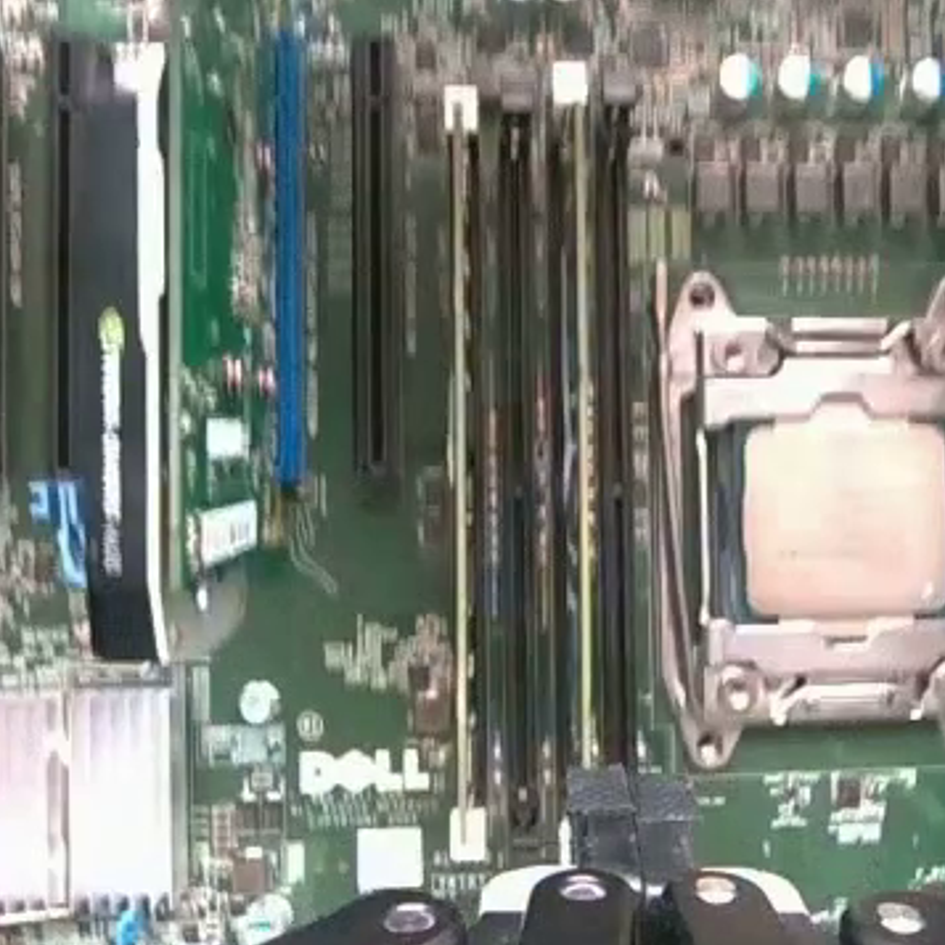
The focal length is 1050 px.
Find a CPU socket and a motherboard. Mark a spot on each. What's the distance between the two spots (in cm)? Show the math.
CPU socket: at (840, 567), depth ≈ 21.6 cm
Motherboard: at (387, 337), depth ≈ 21.5 cm
Difference across the image ≈ 10.4 cm
Depth difference = 21.6 − 21.5 = 0.1 cm
Straight-line distance = √(difference across the image² + depth difference²) = √(10.4² + 0.1²) = 10.4 cm
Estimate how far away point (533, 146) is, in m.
0.22
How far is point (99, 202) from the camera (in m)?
0.15
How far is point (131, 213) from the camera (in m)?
0.15
